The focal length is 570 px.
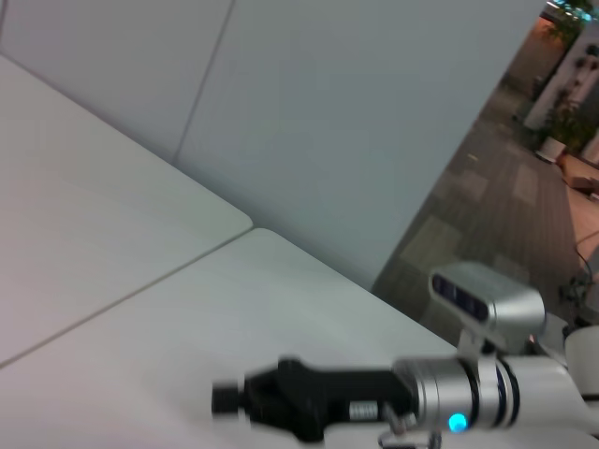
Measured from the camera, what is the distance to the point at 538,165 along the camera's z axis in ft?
18.407

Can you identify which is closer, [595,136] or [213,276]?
[213,276]

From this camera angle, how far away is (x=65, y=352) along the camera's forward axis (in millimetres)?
506

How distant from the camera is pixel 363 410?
40.1 centimetres

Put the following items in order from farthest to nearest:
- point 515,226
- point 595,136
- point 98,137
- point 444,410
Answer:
point 595,136
point 515,226
point 98,137
point 444,410

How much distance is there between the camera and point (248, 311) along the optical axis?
2.187ft

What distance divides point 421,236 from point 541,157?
11.580 ft

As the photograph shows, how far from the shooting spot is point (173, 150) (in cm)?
92.3

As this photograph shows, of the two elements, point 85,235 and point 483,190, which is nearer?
point 85,235

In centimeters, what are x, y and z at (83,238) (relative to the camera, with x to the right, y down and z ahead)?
(-24.0, 1.2, 65.8)

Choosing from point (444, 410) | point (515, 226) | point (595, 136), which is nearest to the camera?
point (444, 410)

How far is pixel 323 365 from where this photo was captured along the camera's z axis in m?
0.641

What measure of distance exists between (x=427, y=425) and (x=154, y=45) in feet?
2.316

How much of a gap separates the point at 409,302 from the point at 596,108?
4271 millimetres

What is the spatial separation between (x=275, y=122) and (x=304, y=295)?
0.264 metres

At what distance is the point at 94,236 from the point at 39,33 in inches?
19.18

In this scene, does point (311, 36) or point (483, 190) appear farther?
point (483, 190)

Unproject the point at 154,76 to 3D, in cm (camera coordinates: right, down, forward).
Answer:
(-21.7, -23.7, 89.9)

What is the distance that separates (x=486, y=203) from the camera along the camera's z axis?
12.598ft

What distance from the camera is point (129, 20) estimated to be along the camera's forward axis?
2.917 ft

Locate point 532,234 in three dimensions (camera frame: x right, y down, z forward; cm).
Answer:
(152.1, 4.5, 366.5)

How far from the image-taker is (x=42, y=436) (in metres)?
0.429

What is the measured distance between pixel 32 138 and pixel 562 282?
3019 mm
